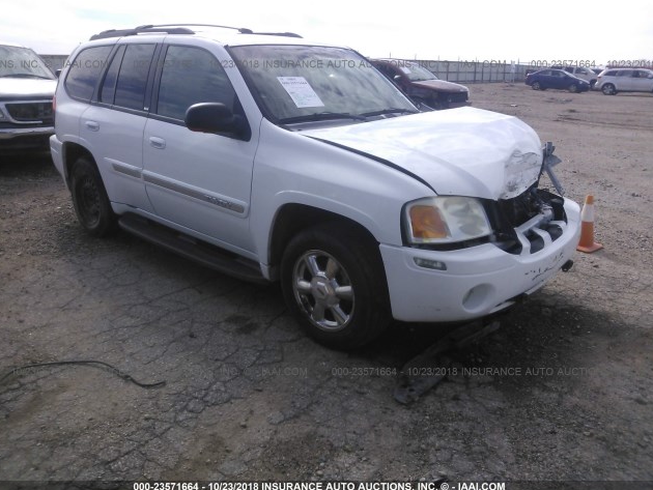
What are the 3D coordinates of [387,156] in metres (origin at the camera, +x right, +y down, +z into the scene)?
(0.33, -0.48, 3.15)

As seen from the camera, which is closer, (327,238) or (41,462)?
(41,462)

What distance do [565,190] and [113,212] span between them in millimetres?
5548

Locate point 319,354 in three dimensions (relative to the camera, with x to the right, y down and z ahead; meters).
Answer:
(-0.04, 0.68, 3.56)

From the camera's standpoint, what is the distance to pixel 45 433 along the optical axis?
9.49 feet

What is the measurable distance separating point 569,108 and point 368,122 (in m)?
21.2

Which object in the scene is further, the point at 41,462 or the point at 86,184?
the point at 86,184

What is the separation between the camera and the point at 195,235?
434 centimetres

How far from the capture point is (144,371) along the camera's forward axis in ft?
11.2

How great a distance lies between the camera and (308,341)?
12.2 ft

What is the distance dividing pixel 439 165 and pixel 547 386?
137 cm

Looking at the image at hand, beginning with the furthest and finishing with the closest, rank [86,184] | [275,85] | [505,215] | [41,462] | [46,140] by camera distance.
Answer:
[46,140] → [86,184] → [275,85] → [505,215] → [41,462]

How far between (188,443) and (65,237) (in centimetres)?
367

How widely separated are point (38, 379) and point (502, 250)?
8.95ft

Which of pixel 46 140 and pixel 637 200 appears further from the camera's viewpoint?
pixel 46 140

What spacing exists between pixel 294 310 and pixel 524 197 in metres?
1.60

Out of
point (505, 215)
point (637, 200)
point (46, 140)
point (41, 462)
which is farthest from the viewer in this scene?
point (46, 140)

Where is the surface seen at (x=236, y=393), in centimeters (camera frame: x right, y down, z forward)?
(-50, 82, 320)

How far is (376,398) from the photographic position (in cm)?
314

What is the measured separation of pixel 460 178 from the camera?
3.08m

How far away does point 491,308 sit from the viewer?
3.07 m

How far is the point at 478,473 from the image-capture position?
8.46ft

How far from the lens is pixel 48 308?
4.27 meters
